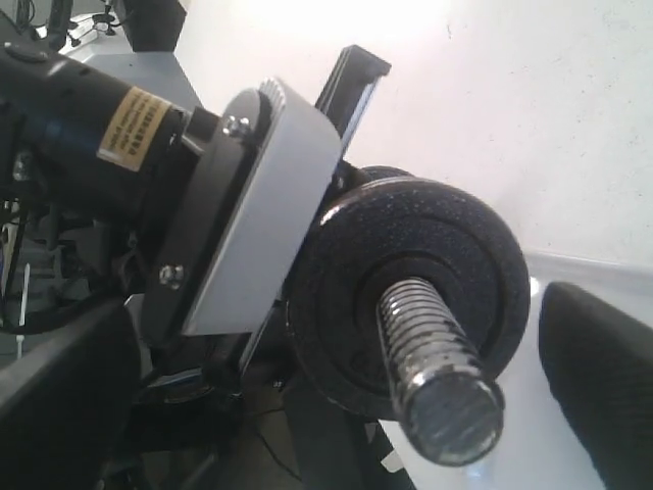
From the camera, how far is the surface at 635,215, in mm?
311mm
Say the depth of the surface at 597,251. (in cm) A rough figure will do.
32cm
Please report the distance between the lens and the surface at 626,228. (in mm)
313mm
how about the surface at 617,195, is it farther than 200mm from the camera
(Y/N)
Y
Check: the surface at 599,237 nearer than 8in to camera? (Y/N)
N
